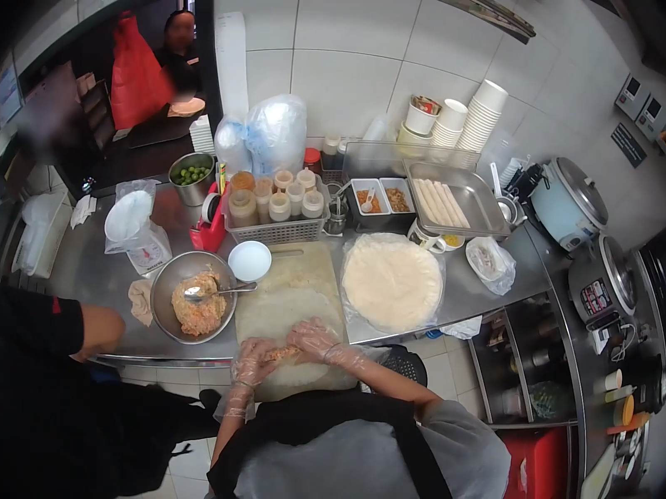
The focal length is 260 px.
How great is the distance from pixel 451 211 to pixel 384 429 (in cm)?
63.4

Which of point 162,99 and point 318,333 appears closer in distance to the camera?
point 318,333

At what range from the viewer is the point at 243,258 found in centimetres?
57.8

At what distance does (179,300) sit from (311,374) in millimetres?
360

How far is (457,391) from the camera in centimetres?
129.8

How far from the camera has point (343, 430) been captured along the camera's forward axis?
22.9 cm

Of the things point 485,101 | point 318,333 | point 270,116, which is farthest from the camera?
point 485,101

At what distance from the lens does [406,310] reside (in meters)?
0.621

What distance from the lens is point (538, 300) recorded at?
1035 mm

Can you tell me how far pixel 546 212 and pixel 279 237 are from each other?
115.8 cm

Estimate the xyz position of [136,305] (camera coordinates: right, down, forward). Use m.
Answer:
(-0.518, 0.143, 0.515)

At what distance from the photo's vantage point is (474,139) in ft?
2.344

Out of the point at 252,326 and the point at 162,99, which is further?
the point at 162,99

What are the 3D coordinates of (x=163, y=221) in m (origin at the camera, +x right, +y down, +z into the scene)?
(-0.522, -0.089, 0.660)

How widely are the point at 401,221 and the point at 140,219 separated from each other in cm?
73.3

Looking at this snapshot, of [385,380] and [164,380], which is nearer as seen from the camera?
[385,380]

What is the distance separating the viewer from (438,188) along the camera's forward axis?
2.426 ft

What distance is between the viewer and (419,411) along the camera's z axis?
379 mm

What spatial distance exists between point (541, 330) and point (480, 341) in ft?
1.373

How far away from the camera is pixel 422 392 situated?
1.268ft

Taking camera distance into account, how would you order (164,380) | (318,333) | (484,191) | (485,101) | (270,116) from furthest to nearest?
1. (164,380)
2. (484,191)
3. (485,101)
4. (270,116)
5. (318,333)

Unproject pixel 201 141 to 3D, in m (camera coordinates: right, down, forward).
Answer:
(-0.431, -0.352, 0.703)

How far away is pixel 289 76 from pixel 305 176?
29.4cm
